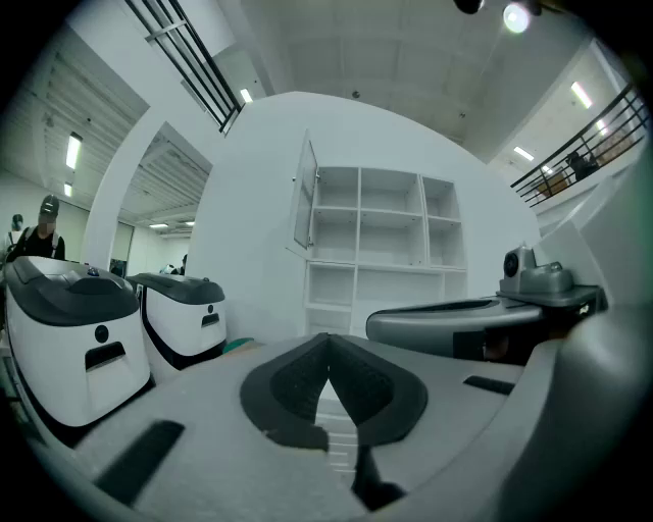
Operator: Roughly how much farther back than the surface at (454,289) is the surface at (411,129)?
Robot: About 36.4 cm.
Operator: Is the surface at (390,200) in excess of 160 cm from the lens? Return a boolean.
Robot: False
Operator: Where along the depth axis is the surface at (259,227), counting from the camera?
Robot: About 119.9 cm.
